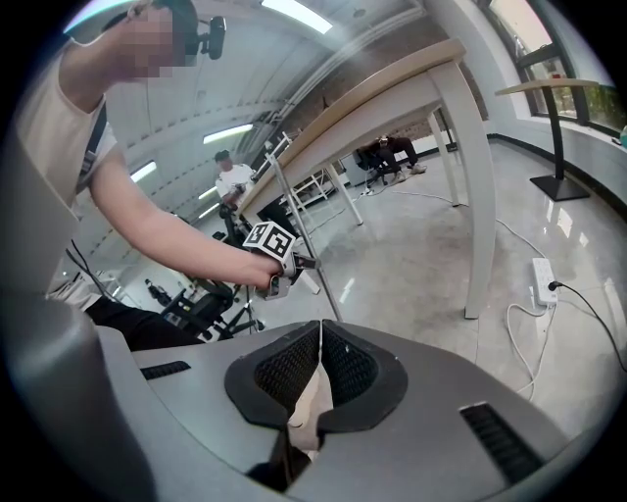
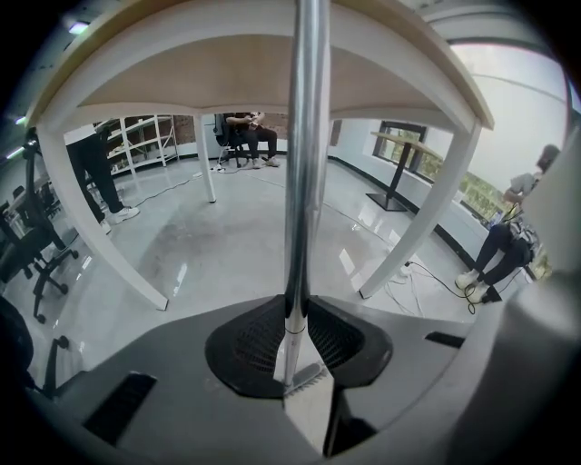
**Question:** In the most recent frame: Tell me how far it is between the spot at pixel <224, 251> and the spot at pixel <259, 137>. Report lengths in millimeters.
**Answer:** 1813 mm

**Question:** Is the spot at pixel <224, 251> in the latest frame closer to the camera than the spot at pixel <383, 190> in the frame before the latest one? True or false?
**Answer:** True

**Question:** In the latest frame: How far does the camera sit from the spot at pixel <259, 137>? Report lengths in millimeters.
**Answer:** 1721 mm

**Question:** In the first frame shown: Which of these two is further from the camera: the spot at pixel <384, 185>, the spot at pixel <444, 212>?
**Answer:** The spot at pixel <384, 185>

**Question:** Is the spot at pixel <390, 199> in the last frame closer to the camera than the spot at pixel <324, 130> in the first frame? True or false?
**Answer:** False

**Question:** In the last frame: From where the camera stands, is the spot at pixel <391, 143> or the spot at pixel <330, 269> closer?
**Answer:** The spot at pixel <330, 269>

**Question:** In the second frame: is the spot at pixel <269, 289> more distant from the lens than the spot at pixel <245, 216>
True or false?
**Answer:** False

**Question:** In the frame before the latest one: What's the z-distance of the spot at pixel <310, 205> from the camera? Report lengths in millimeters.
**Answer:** 4051 mm

